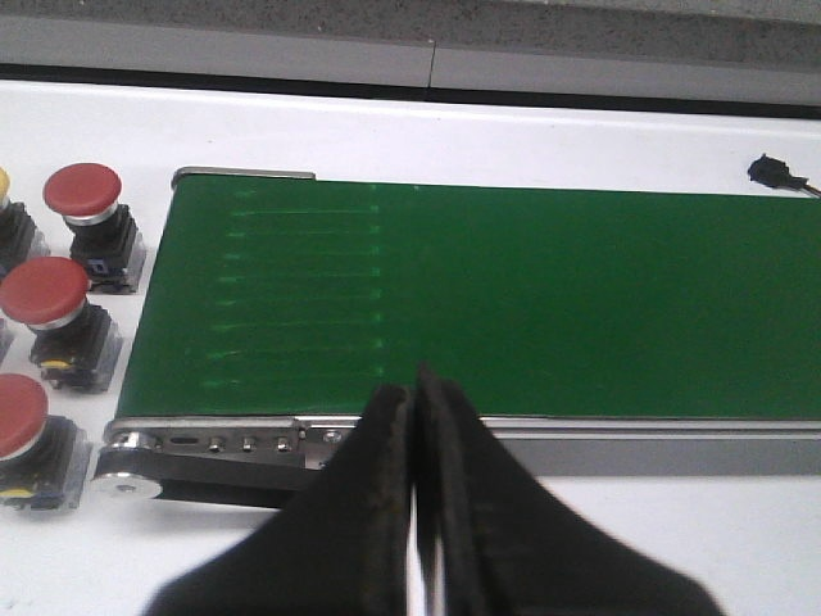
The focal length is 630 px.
Forward distance along the gripper's axis, fingertips to the red button seen at <81, 189>? [cm] Number only. 24.3
Tell me which way, left or right, the TCP should go for the red button seen at <81, 189>. left
